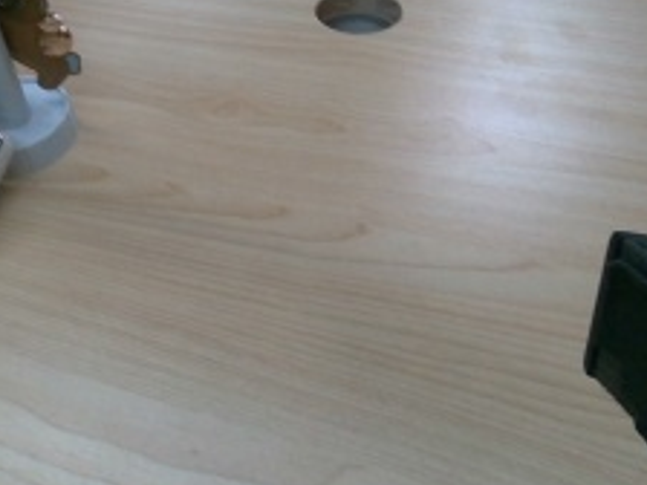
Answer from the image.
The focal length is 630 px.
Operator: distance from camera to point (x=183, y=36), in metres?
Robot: 0.339 metres
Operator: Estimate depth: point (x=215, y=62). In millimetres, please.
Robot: 324 millimetres
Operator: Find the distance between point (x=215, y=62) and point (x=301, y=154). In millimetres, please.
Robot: 85 millimetres
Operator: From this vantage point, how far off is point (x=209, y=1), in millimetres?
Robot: 363 millimetres
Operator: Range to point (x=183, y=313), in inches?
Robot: 8.9 inches
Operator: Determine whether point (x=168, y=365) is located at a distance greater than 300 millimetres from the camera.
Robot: no
